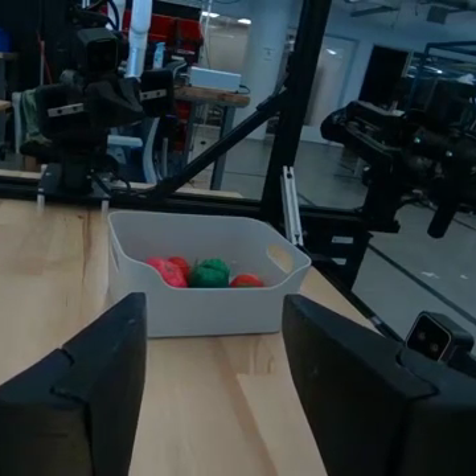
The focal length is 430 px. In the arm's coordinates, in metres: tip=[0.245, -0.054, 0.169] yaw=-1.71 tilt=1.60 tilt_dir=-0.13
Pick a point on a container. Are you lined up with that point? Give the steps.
Container: at (189, 312)
Where the gripper would land if lowered vertically: below the image
Error right in the image ~ 0.025 m
Error up in the image ~ 0.267 m
Image right, in the arm's axes = (cos(yaw), sin(yaw)) = (cos(-1.71), sin(-1.71)) = (-0.139, -0.990)
Image up, in the arm's axes = (-sin(yaw), cos(yaw)) = (0.990, -0.139)
Move = error right * image right + error up * image up = 0.025 * (-0.139, -0.990) + 0.267 * (0.990, -0.139) = (0.261, -0.062) m
New position = tip + move = (0.245, -0.054) + (0.261, -0.062) = (0.506, -0.116) m
Length of the move = sqrt(0.261**2 + (-0.062)**2) = 0.268 m
Lined up (within 0.02 m)? 0.268 >= 0.02, so no
